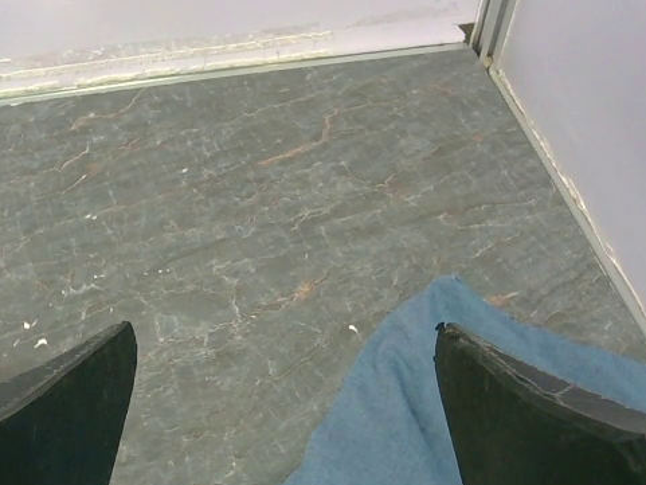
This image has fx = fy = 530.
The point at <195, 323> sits 444 mm from the camera.
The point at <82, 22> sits 628 mm from the camera.
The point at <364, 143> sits 585 mm from the camera.
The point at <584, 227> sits 513 mm from the camera.
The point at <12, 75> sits 649 mm from the camera.
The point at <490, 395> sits 110 mm from the camera.
